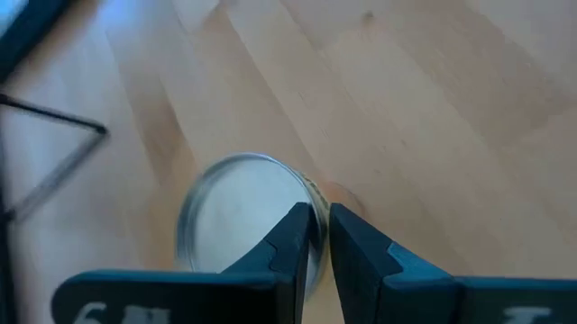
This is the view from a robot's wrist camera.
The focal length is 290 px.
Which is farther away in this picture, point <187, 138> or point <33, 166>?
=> My answer is point <33, 166>.
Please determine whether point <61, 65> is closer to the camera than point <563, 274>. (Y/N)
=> N.
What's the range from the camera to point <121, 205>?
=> It's roughly 29.2 centimeters from the lens.
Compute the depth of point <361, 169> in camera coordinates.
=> About 19.8 centimeters from the camera.
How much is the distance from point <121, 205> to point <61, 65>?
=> Straight line: 23.0 centimeters.
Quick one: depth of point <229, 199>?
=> 12.7 centimeters from the camera.
